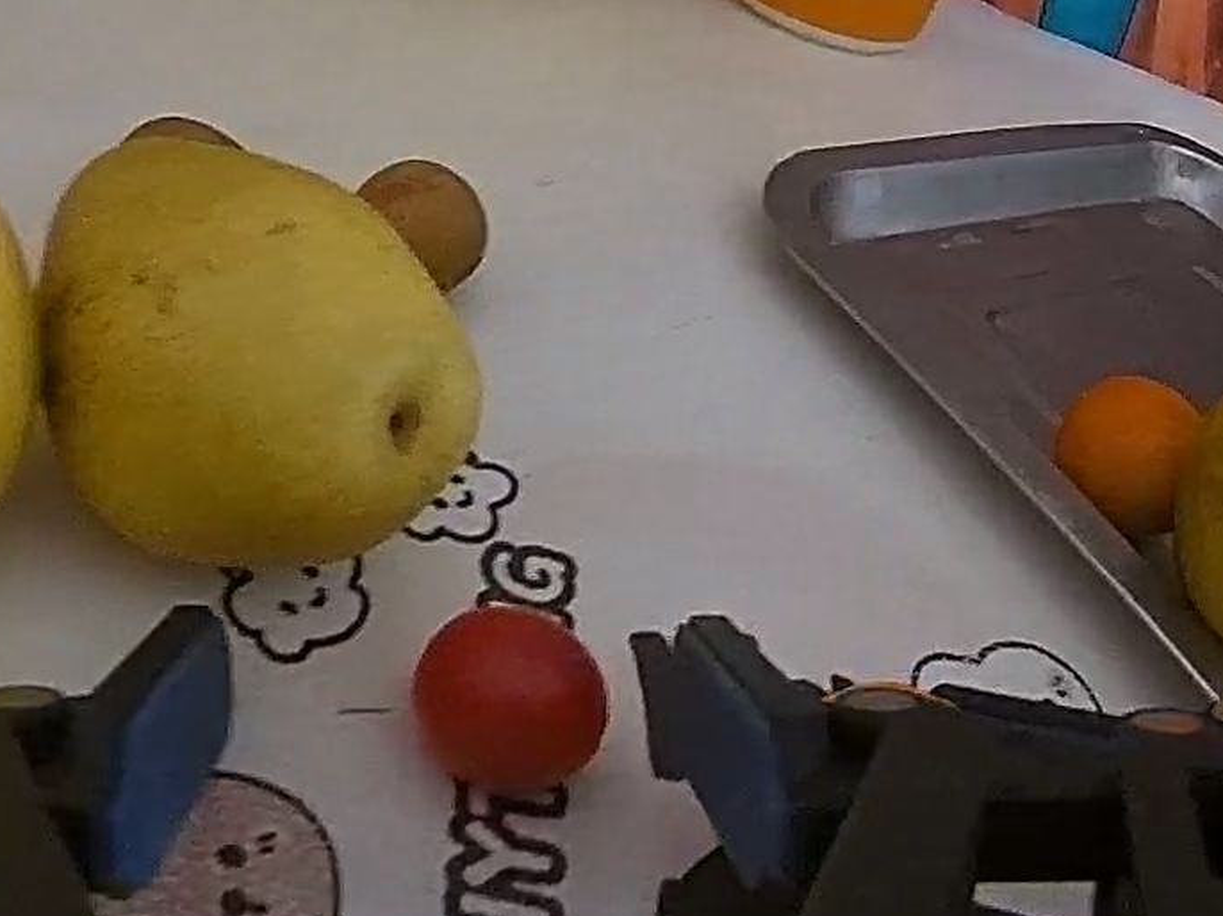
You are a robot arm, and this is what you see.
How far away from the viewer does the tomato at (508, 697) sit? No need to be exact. 15 cm
